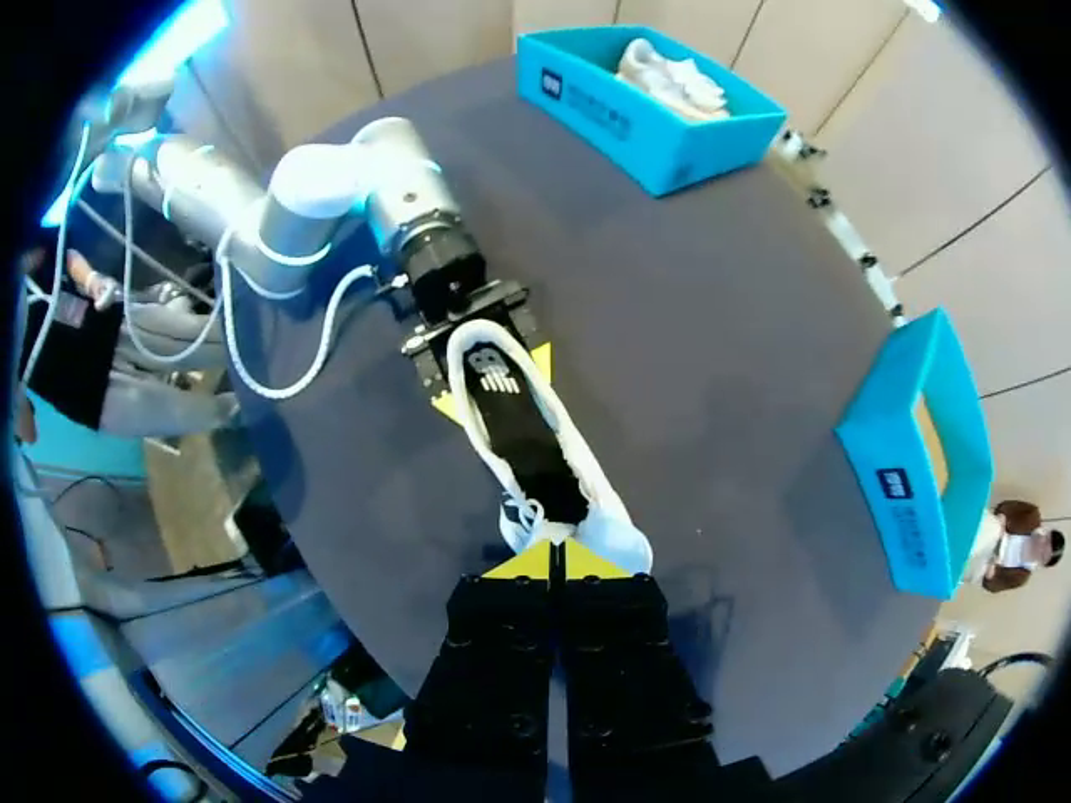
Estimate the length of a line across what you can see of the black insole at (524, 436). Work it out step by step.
Actual size ≈ 5.4 cm
Edges: (493, 452), (547, 425)
Size in the image = sqrt((547 - 493)^2 + (452 - 425)^2) = 60 px
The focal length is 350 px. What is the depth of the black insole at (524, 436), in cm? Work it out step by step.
Distance = focal length * actual size / size in the image = 350 * 5.4 / 60 = 31.5 cm
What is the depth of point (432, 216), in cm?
27.8
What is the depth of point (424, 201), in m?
0.279
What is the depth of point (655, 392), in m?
0.371
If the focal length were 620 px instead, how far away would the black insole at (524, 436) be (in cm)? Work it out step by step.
Distance = focal length * actual size / size in the image = 620 * 5.4 / 60 = 55.8 cm
